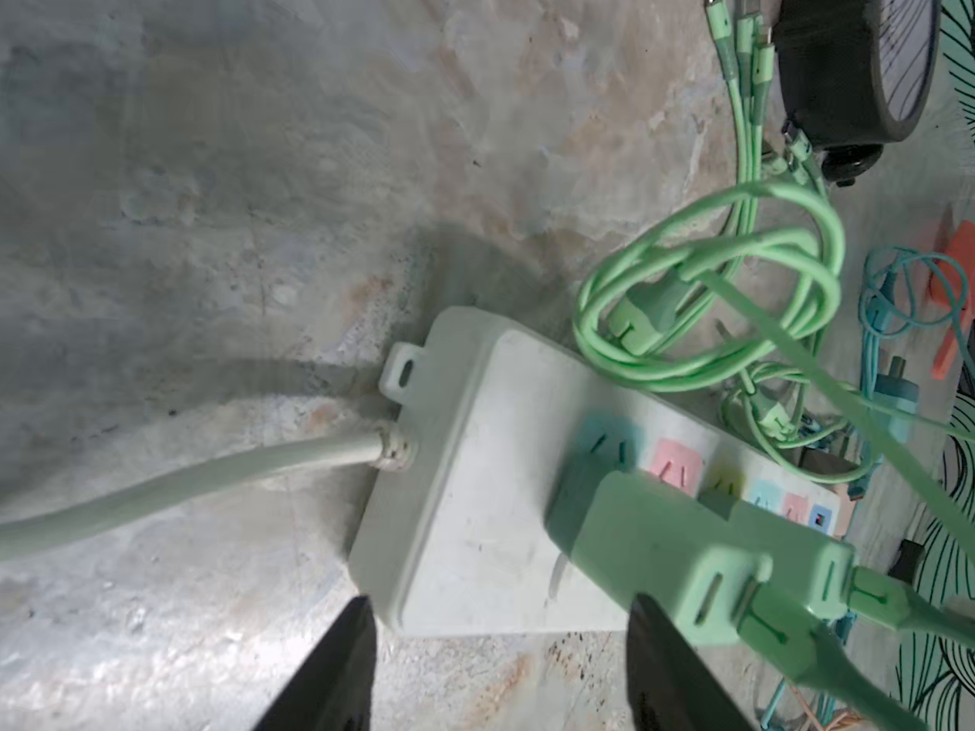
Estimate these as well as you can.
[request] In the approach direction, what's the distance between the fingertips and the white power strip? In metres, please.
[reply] approximately 0.03 m
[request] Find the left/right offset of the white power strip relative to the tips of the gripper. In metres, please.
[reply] 0.01 m left
